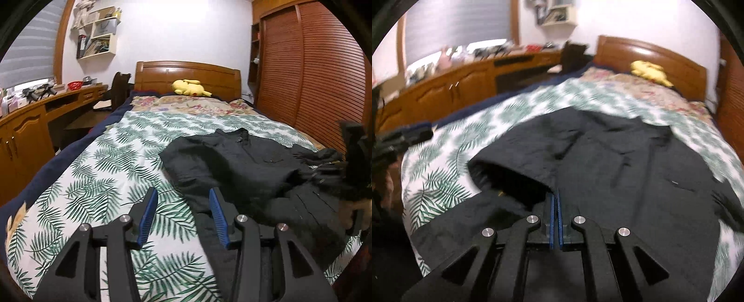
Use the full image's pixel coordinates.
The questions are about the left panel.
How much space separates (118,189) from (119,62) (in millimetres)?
1961

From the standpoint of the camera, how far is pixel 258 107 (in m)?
1.55

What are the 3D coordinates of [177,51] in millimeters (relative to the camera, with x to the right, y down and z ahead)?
(-100, -1389, 1554)

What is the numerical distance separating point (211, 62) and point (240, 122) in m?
1.33

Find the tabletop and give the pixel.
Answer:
(49,101)

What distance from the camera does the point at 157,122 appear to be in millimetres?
779

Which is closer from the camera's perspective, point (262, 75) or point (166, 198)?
point (166, 198)

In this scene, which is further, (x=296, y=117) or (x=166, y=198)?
(x=296, y=117)

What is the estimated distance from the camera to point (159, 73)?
1607 mm

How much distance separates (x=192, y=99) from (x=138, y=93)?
2.068 feet

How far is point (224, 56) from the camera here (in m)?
1.63

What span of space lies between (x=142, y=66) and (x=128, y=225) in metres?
1.99

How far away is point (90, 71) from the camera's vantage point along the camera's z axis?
1.48 metres

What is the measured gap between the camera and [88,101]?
1216 millimetres

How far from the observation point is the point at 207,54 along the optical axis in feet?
5.29

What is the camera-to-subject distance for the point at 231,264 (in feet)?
0.53

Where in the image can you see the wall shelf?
(96, 34)

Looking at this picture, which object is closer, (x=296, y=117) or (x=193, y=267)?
(x=193, y=267)

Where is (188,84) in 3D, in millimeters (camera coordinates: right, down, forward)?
(45, -840, 1562)
